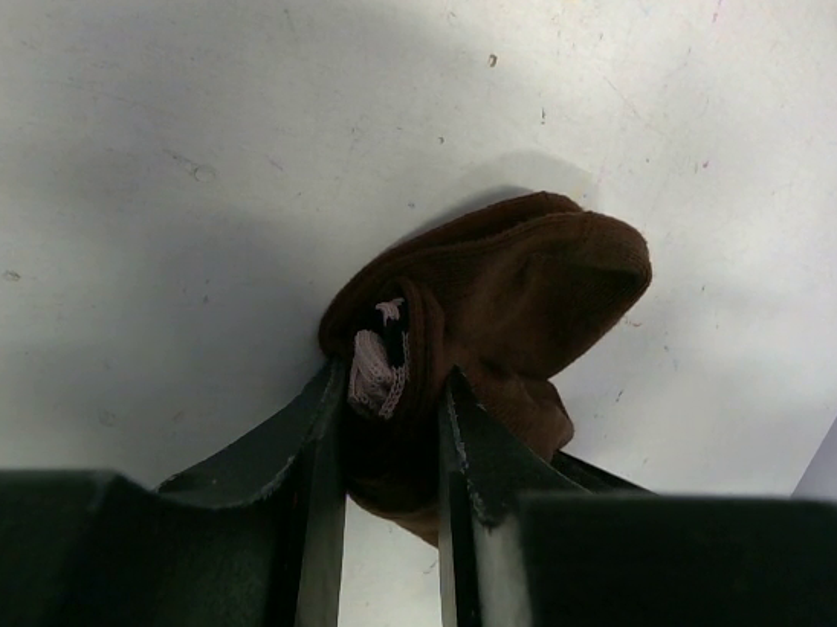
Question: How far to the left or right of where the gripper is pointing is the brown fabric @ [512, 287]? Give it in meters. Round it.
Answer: 0.03 m to the right, approximately.

